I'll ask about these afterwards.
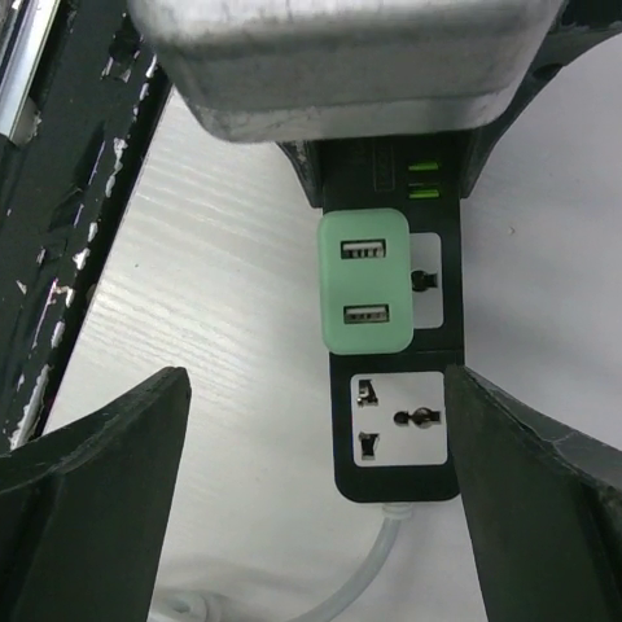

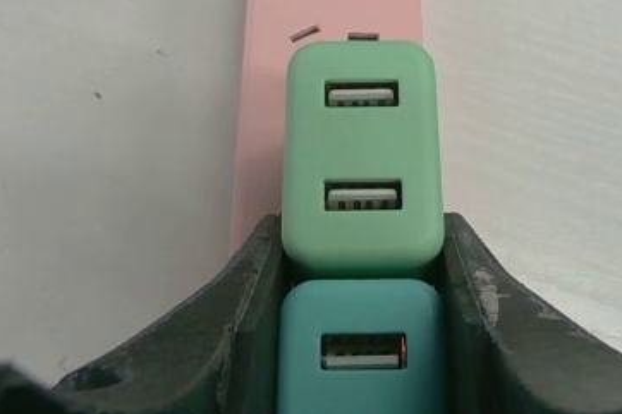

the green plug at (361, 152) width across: 0.025 metres
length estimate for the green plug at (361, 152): 0.040 metres
